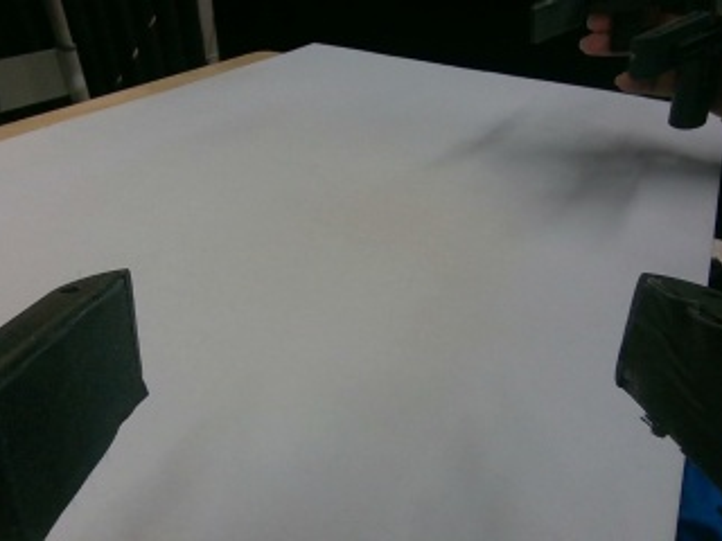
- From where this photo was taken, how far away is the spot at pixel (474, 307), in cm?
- 25.0 centimetres
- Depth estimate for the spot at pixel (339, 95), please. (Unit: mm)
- 507 millimetres
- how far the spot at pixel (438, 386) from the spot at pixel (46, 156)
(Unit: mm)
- 352 millimetres
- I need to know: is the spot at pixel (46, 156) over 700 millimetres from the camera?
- No
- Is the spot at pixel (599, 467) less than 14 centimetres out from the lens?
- No
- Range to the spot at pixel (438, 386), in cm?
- 20.9 centimetres
